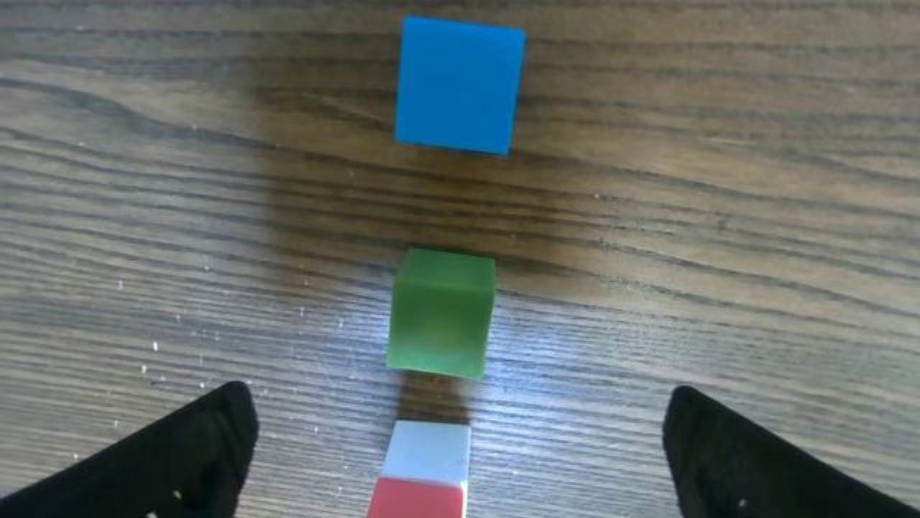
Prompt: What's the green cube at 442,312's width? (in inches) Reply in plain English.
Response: 1.0 in, roughly.

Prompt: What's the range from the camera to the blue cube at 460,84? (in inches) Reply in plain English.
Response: It's 4.0 in away.

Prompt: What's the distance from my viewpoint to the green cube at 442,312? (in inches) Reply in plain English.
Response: Maybe 4.7 in.

